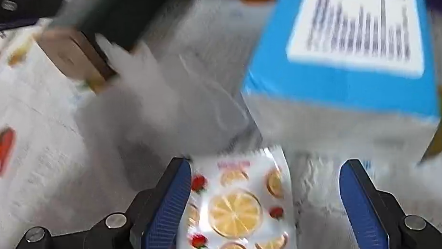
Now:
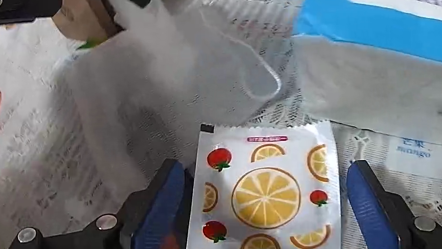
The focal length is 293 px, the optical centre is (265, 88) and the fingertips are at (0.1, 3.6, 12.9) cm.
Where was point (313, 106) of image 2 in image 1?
[271, 139]
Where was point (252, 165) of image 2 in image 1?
[223, 188]
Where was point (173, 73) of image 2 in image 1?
[161, 113]
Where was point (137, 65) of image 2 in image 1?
[131, 107]
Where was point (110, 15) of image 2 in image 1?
[104, 61]
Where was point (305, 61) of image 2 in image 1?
[255, 109]
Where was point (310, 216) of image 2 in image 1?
[270, 228]
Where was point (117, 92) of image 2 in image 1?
[116, 129]
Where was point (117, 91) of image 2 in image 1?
[115, 128]
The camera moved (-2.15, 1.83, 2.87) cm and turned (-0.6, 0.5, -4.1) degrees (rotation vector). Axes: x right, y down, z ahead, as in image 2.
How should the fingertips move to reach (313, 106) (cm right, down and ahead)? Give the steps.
Match in image 1: (271, 139)
Lens distortion: small
Corrected for the turn = (271, 139) rotated by (0.6, -0.5, 4.1) degrees = (265, 136)
Parallax in x = 265 - 313 = -48 px
Pixels from centre = 265 - 265 = 0 px
Depth = (focal length × move right - pixels from centre × move ahead) / parallax = (293 × (-2.15) - 0 × 2.87) / (-48) = (-629.95 - 0) / (-48) = -629.95 / (-48) = 13.1 cm
Right of the camera = (x - centre x) × depth / focal length = (313 - 265) × 13.1 / 293 = 2.1 cm
Down from the camera = (y - centre y) × depth / focal length = (106 - 88) × 13.1 / 293 = 0.8 cm
Offset = (right, down, depth) - fingertips = (2.1, 0.8, 13.1) - (0.1, 3.6, 12.9) = (2.0, -2.8, 0.2) cm
If I closed now, would that point be between the fingertips? no
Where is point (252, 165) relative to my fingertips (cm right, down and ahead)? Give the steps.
Match in image 1: (223, 188)
Lens distortion: small
Corrected for the turn = (223, 188) rotated by (0.6, -0.5, 4.1) degrees = (214, 181)
Parallax in x = 214 - 252 = -38 px
Pixels from centre = 214 - 265 = -51 px
Depth = (focal length × move right - pixels from centre × move ahead) / parallax = (293 × (-2.15) - (-51) × 2.87) / (-38) = (-629.95 - (-146.37)) / (-38) = -483.58 / (-38) = 12.7 cm
Right of the camera = (x - centre x) × depth / focal length = (252 - 265) × 12.7 / 293 = -0.6 cm
Down from the camera = (y - centre y) × depth / focal length = (165 - 88) × 12.7 / 293 = 3.3 cm
Offset = (right, down, depth) - fingertips = (-0.6, 3.3, 12.7) - (0.1, 3.6, 12.9) = (-0.7, -0.3, -0.2) cm
If I closed now, would that point be between the fingertips? yes
